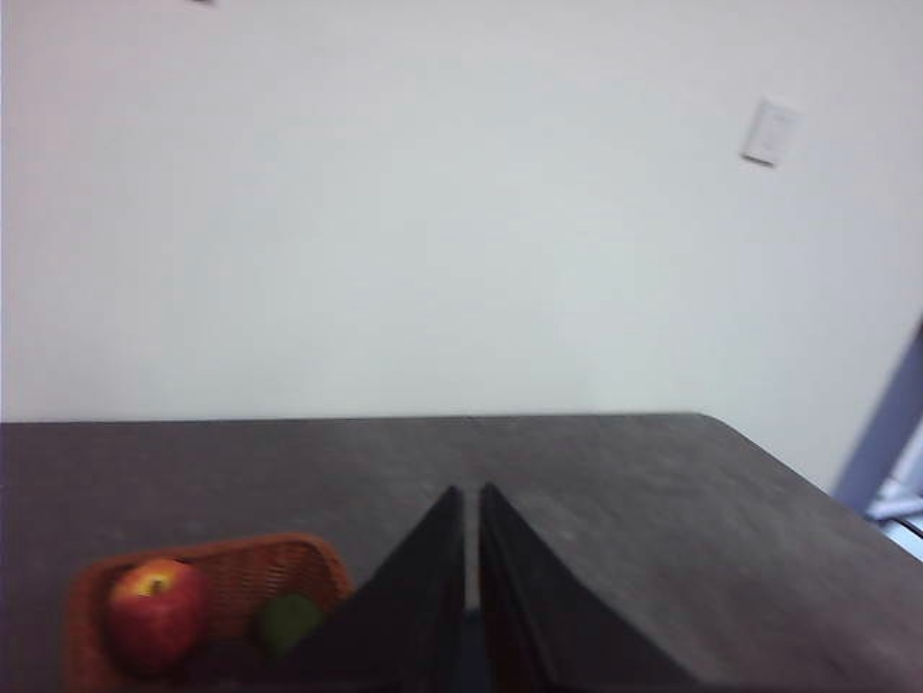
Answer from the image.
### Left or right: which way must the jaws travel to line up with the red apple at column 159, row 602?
left

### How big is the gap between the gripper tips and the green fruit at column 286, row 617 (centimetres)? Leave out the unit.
42.4

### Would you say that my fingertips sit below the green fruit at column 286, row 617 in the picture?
no

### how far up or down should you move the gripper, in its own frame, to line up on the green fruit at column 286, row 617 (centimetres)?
28.6 down

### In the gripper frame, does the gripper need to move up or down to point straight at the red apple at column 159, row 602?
down

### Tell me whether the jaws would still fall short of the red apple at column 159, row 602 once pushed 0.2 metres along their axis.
yes

